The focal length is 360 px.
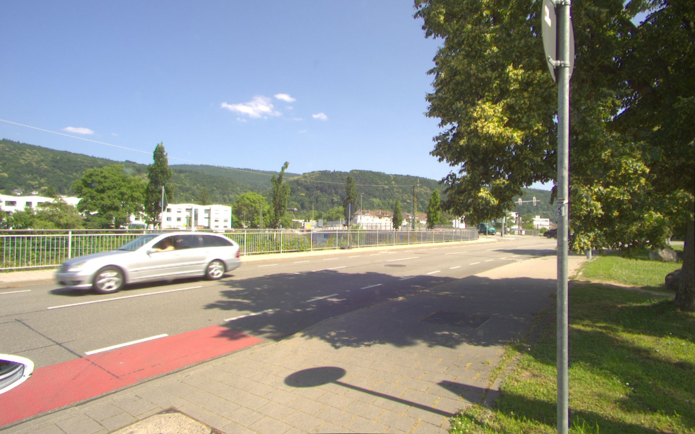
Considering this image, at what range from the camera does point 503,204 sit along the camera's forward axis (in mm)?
3808

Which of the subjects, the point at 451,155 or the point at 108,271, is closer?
the point at 451,155

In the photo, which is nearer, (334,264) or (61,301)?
(61,301)

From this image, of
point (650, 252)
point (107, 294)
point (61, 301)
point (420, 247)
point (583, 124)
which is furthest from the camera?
point (420, 247)

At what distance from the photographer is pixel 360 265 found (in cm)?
1424

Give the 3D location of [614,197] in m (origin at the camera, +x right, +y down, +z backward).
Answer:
(2.77, -0.26, -3.69)

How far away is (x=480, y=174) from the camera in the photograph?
4023 mm

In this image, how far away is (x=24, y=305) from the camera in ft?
22.1

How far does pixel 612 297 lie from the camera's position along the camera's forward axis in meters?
6.97

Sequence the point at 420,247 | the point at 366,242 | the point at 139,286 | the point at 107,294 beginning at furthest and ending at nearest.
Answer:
1. the point at 420,247
2. the point at 366,242
3. the point at 139,286
4. the point at 107,294

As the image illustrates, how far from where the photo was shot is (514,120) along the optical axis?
3756 millimetres

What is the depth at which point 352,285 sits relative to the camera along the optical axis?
953 centimetres

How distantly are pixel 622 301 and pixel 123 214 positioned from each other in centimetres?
9171

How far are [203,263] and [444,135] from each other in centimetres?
785

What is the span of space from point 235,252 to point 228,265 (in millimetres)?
451

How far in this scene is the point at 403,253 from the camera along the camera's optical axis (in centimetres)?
2169

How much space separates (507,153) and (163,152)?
1659 centimetres

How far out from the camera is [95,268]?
8.14 meters

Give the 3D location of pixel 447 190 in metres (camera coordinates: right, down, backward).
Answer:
(1.46, -0.46, -5.22)

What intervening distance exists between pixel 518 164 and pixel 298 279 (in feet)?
25.3

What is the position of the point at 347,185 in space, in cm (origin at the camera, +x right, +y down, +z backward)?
(-6, -284, -2750)

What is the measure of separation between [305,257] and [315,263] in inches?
125

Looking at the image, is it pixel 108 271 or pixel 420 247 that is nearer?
pixel 108 271
